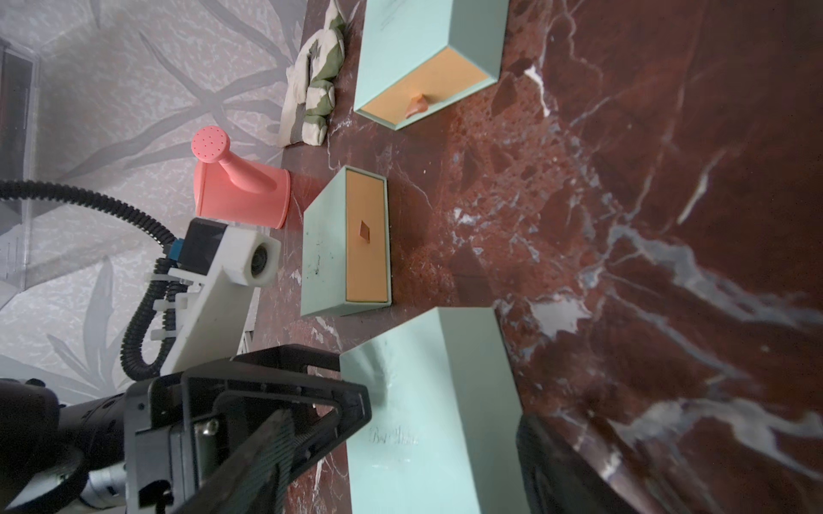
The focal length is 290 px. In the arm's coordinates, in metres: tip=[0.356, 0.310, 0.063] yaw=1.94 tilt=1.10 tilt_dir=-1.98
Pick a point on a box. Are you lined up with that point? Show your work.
Box: at (432, 43)
Where the gripper would land if lowered straight down: (445, 414)
Offset right in the image ~ 0.001 m
Offset up in the image ~ 0.147 m
Image right, in the arm's axes = (cos(yaw), sin(yaw)) = (cos(1.94), sin(1.94)) = (-0.361, 0.933)
Image up, in the arm's axes = (-sin(yaw), cos(yaw)) = (-0.933, -0.361)
Move = offset right * image right + offset up * image up = 0.001 * (-0.361, 0.933) + 0.147 * (-0.933, -0.361) = (-0.138, -0.052) m
Goal = tip + move = (0.356, 0.310) + (-0.138, -0.052) = (0.218, 0.258) m
Distance to move = sqrt((-0.138)**2 + (-0.052)**2) = 0.147 m
Lined up (within 0.02 m)? 0.147 >= 0.02, so no
